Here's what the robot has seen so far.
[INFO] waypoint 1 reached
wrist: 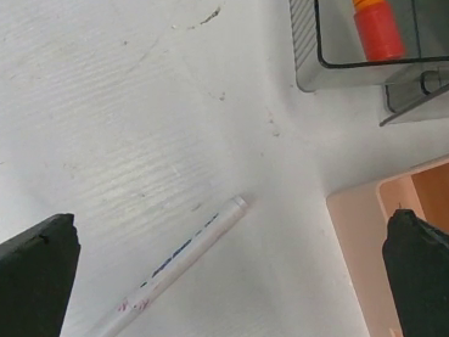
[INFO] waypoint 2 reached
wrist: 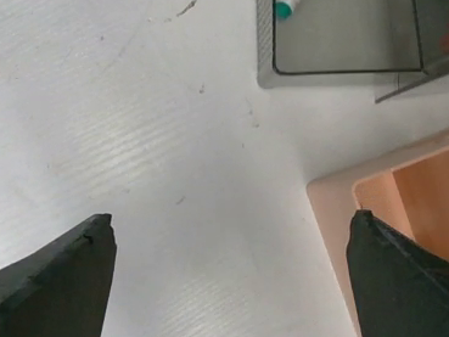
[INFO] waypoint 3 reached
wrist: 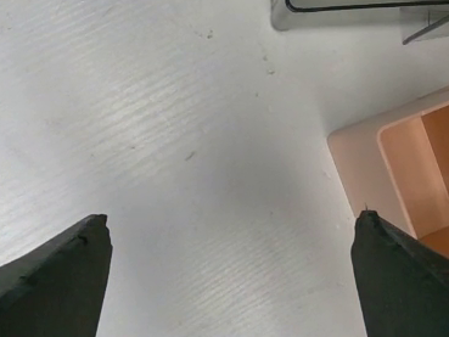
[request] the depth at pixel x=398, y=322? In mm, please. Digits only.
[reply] 109
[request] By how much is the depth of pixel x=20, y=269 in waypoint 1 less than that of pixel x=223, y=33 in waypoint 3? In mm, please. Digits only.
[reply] 206
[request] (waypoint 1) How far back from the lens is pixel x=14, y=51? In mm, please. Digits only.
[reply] 336
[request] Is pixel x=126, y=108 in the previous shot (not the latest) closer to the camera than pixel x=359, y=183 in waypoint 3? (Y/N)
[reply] N.
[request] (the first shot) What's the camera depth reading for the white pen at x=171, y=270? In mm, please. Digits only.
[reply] 323
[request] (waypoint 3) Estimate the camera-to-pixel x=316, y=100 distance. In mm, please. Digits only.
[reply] 322
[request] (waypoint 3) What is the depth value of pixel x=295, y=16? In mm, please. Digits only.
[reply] 315
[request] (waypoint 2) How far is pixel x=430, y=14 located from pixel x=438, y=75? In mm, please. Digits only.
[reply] 35
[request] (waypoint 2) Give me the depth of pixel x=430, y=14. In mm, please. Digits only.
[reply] 291
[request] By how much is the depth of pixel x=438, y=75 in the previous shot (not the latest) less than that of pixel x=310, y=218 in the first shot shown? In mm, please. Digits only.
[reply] 55
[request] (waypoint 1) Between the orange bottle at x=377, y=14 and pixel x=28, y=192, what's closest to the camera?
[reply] orange bottle at x=377, y=14
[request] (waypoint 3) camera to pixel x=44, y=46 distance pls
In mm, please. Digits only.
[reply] 309
